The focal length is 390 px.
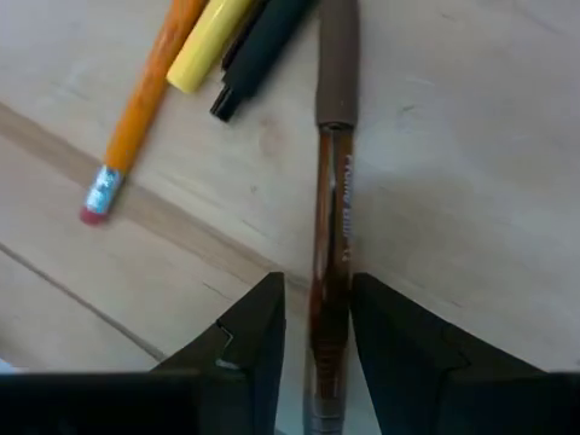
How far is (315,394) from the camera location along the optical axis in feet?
0.351

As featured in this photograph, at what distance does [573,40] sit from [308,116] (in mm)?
68

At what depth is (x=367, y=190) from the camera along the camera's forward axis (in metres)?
0.110

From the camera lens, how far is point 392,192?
0.356 ft

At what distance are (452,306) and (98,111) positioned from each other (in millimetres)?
121

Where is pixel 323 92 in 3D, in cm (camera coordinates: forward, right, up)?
(10.6, 0.9, 3.4)

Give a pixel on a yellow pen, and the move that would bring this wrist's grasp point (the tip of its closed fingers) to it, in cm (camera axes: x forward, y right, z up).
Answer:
[210, 44], offset (0.2, -3.1, 7.0)

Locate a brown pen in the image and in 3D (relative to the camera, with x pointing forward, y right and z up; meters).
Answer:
(334, 207), at (0.105, 0.012, 0.003)

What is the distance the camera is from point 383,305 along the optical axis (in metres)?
0.084

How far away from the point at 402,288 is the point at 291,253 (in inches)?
1.29

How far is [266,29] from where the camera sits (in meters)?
0.109

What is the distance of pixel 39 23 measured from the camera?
125 millimetres

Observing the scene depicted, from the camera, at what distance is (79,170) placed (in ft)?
0.408

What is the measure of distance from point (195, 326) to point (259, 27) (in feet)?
0.298

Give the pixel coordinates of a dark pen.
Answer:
[261, 54]

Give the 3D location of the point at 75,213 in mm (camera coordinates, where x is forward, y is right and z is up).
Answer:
(126, -70, 1)

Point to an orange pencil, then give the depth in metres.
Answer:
(141,103), 0.117 metres

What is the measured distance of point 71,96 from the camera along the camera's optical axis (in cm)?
12.4
